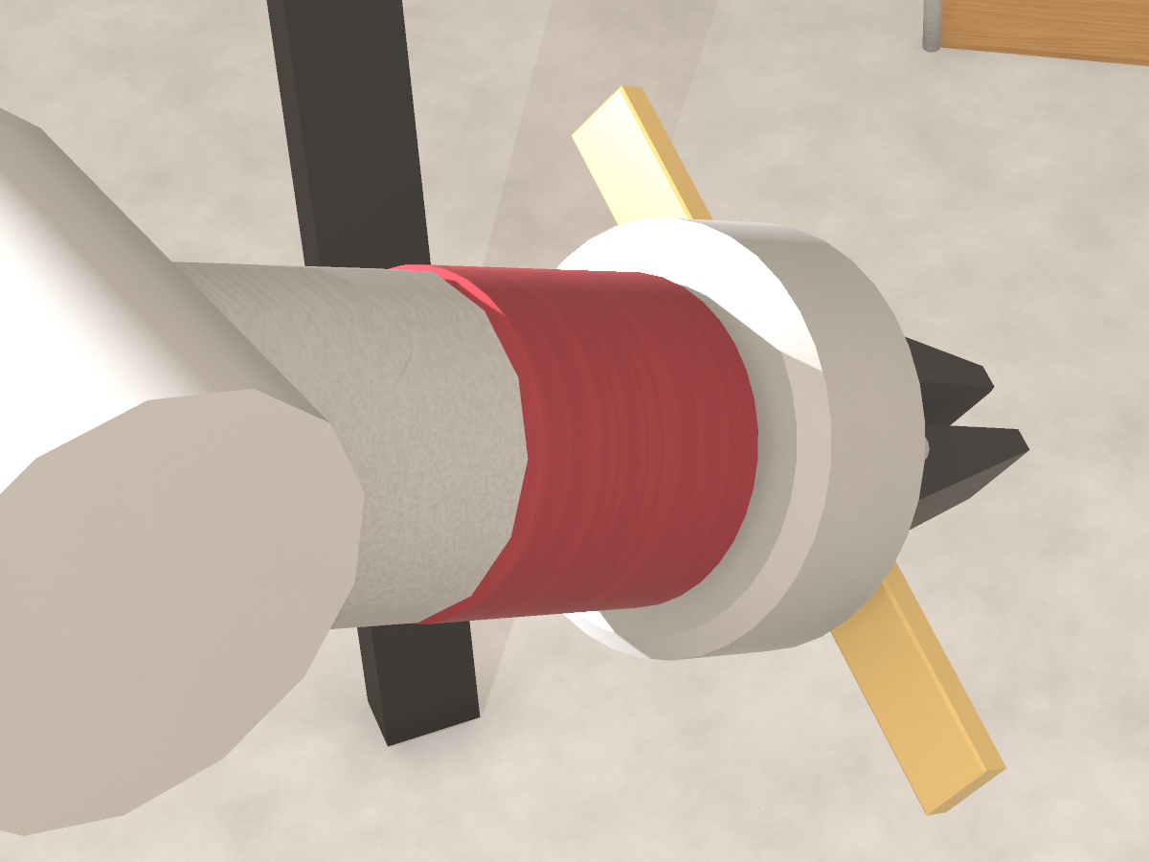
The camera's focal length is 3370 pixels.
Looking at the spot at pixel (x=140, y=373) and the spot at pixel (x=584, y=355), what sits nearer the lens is the spot at pixel (x=140, y=373).
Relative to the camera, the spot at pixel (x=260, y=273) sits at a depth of 17.2 inches.
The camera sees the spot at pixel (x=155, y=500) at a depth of 15.2 inches.
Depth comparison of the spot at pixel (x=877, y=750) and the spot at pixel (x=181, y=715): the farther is the spot at pixel (x=877, y=750).
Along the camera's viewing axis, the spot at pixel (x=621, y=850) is 73.2 inches out.
